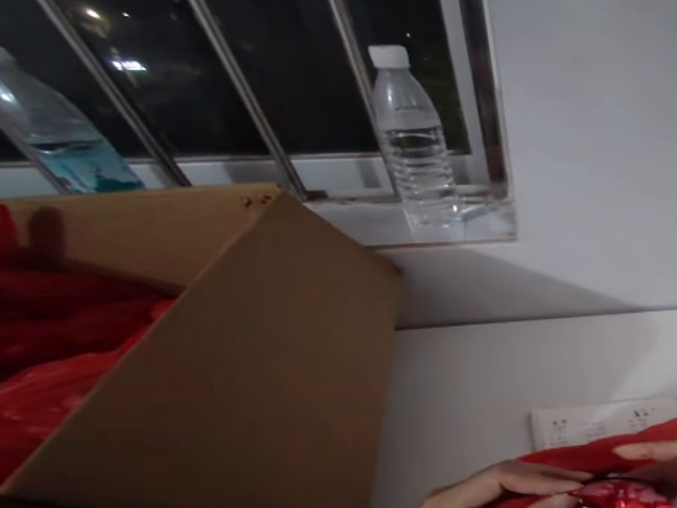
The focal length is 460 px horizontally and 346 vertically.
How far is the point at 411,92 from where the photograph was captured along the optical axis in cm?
52.1

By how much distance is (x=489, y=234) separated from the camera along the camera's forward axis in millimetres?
567

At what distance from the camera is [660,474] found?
215 mm

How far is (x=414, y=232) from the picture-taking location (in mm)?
640

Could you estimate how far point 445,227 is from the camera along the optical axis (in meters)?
0.610

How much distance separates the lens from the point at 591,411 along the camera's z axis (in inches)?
15.54

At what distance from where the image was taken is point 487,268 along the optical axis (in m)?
0.575

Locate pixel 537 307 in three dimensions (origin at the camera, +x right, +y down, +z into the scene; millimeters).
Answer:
(236, 83, 592)

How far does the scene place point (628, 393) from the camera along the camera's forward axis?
1.345 feet

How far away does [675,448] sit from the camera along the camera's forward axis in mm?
212
